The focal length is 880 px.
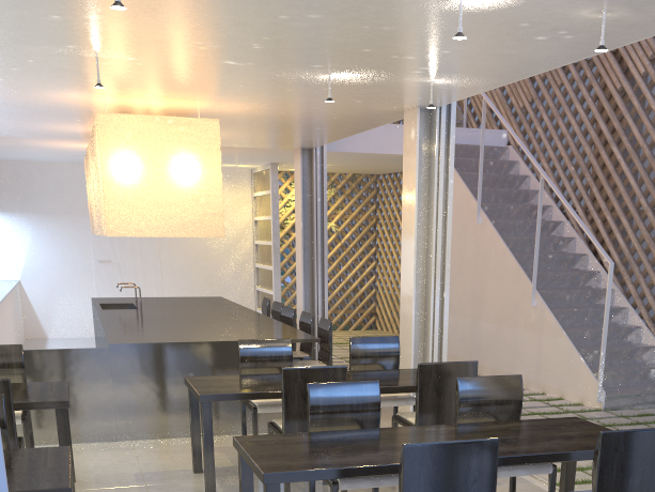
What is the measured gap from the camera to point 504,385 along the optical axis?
237cm

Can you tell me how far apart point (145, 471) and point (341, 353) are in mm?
3243

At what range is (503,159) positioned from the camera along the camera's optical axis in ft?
19.2

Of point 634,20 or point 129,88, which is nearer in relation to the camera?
point 634,20

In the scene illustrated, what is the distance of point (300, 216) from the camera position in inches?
214

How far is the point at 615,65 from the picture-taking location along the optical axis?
5027mm

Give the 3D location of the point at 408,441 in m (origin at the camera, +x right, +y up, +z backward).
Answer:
(0.18, -0.43, -1.99)

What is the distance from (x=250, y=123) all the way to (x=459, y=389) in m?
2.28

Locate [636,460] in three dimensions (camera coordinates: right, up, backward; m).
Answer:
(0.61, -0.40, -1.68)

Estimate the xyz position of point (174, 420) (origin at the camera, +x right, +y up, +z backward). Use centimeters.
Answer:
(-60, -66, -346)

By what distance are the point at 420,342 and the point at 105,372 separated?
1.27 meters

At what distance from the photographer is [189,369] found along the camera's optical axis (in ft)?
11.4

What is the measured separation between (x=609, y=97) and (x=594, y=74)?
17cm

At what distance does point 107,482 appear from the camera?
9.20 ft

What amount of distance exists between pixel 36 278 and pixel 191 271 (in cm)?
113

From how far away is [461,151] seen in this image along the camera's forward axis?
5751 millimetres

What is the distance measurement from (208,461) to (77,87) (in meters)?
1.43

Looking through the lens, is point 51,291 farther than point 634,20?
Yes

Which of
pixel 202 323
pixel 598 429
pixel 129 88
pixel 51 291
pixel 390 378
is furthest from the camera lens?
pixel 51 291

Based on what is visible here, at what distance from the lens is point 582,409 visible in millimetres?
4100

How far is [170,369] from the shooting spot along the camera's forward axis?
3460 mm

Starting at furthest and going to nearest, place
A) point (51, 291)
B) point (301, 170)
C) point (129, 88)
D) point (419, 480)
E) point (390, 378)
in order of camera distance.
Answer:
1. point (51, 291)
2. point (301, 170)
3. point (129, 88)
4. point (390, 378)
5. point (419, 480)

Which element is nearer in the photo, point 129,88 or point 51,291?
point 129,88
